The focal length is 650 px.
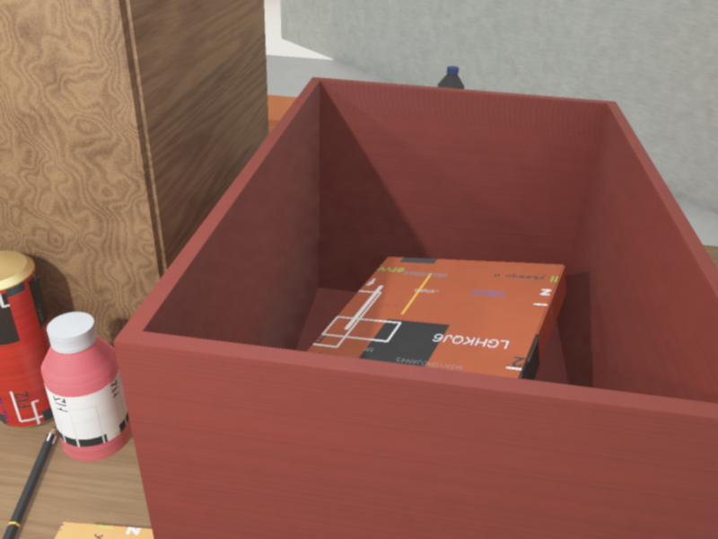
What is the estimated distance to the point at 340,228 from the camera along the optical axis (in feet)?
2.106

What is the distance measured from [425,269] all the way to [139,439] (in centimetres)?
29.4

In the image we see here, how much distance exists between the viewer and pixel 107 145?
0.434m

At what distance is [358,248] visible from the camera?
25.62 inches

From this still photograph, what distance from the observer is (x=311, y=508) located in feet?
0.956

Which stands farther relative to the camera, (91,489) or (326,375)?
(91,489)

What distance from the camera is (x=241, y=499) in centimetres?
29.5

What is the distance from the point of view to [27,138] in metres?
0.442

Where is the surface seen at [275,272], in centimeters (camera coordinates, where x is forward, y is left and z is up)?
(48.0, 6.2, -0.2)

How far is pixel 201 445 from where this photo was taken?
0.919ft

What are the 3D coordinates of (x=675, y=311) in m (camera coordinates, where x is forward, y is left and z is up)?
(0.347, -0.169, -0.022)

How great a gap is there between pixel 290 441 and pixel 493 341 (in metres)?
0.189

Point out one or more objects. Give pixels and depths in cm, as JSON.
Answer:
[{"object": "bottle", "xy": [84, 389], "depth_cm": 44.9}]

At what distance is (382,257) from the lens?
25.67 inches

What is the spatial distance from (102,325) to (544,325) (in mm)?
339

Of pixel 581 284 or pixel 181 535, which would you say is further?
pixel 581 284

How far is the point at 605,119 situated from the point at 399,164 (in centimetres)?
17.9

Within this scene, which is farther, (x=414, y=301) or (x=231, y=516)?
(x=414, y=301)
